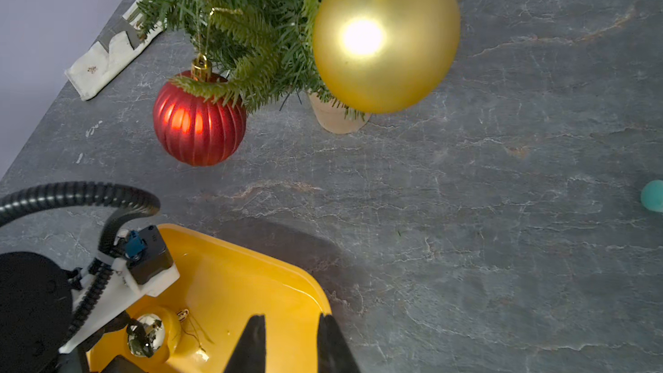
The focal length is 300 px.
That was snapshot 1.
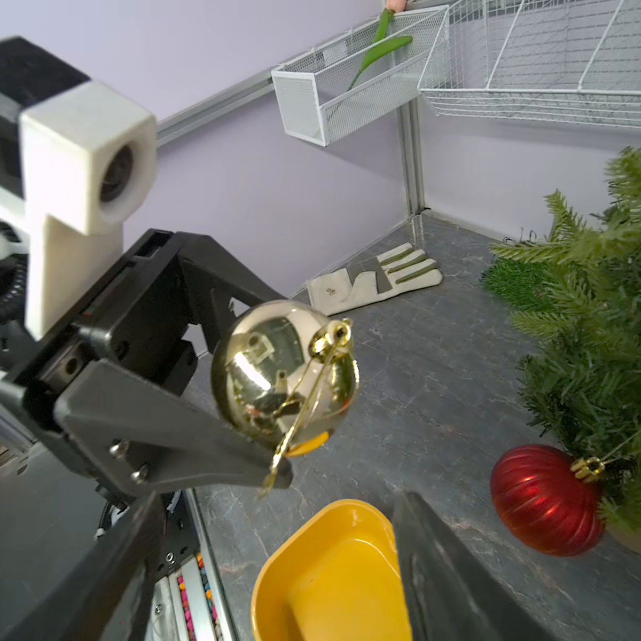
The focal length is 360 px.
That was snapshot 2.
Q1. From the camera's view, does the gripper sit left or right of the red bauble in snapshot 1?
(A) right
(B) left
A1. (A)

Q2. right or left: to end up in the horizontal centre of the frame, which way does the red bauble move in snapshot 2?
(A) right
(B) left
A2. (B)

